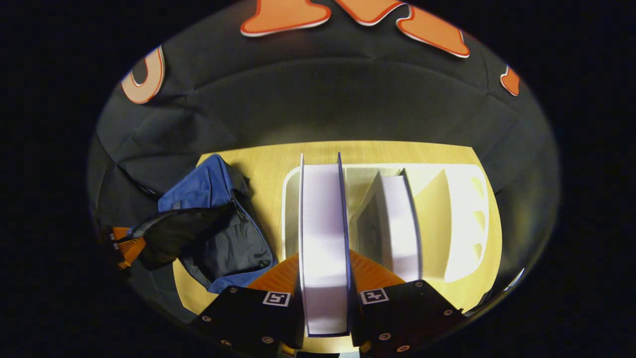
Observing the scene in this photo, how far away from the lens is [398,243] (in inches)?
4.88

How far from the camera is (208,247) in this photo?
36.8 cm

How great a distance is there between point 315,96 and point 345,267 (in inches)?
15.17

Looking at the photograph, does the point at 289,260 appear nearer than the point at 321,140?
Yes

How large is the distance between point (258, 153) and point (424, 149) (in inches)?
24.73

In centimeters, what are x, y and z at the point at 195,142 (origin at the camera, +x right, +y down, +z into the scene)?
(-35.7, -13.2, 34.8)

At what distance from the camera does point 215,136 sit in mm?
361

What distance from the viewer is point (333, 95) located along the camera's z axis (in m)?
0.334

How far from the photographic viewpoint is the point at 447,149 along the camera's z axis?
0.490 m

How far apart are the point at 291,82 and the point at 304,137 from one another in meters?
0.227

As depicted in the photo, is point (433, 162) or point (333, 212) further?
point (433, 162)

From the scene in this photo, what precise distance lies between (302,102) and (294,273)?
0.387 metres

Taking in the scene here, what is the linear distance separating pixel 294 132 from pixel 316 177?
13.72 inches

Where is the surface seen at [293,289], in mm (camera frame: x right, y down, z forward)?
(-16, 77, 80)

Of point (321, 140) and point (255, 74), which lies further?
point (321, 140)

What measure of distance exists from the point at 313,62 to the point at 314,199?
31.0cm

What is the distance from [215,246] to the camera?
37.4cm

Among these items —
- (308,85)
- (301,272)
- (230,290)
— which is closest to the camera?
(230,290)

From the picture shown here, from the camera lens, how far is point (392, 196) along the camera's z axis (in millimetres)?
150

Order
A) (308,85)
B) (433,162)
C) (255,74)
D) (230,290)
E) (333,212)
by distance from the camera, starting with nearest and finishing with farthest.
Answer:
1. (230,290)
2. (333,212)
3. (255,74)
4. (308,85)
5. (433,162)

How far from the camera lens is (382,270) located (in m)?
0.097

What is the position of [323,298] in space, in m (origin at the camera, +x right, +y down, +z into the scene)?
(0.004, 0.095, 0.088)

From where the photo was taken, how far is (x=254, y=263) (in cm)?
36.6
